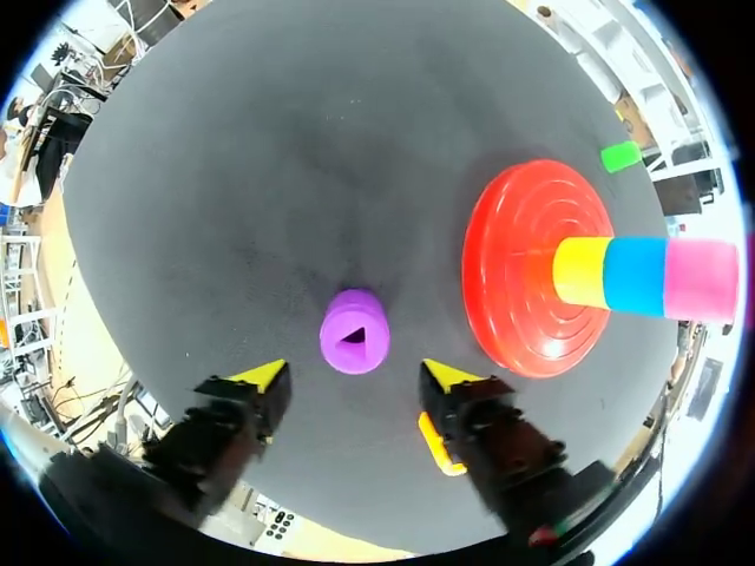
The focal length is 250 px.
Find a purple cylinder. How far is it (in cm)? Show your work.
Pixel: (355, 333)
Edge pixels: (320, 332), (389, 332)
Size in pixels = 389 - 320 = 69 px
True size ≈ 2.9 cm
Distance = focal length · true size / size in pixels = 250 · 2.9 / 69 = 10.5 cm
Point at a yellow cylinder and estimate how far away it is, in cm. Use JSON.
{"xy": [578, 271], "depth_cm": 11.0}
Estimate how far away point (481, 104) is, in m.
0.146
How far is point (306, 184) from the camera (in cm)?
14.7
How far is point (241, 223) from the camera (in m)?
0.148
